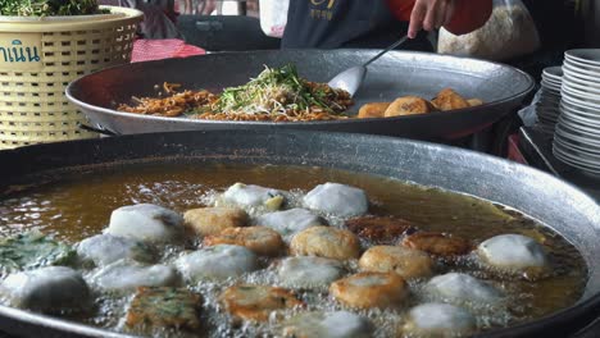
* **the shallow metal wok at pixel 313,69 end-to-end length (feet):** 2
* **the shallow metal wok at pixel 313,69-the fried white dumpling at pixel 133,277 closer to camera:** fried white dumpling
